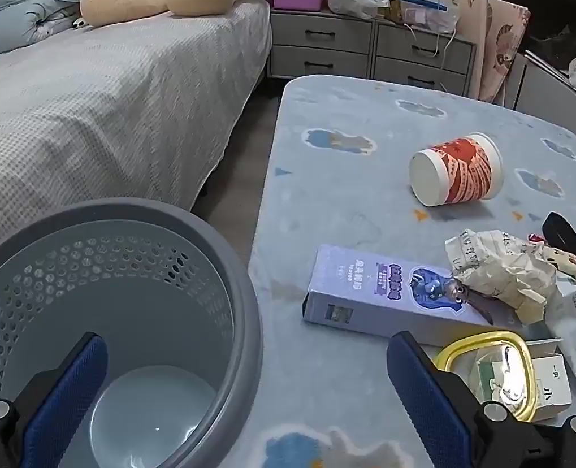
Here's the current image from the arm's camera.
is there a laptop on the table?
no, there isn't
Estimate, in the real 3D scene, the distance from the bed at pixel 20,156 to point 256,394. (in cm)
around 34.9 cm
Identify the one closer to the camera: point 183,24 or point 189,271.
point 189,271
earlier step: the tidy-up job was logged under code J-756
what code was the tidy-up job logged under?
it was logged under J-756.
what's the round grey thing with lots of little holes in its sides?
a waste basket
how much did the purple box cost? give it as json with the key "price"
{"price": "can't tell from the photo"}
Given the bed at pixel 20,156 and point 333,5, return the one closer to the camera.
the bed at pixel 20,156
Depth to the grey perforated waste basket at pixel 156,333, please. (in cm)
around 38.1 cm
